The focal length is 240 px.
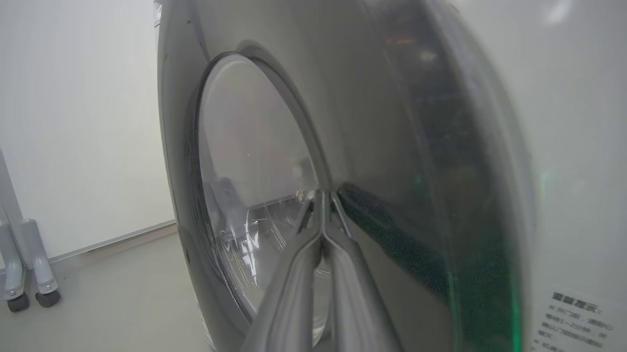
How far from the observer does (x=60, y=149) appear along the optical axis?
0.77 metres

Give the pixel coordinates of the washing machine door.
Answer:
(392, 220)

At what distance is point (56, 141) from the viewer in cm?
76.6
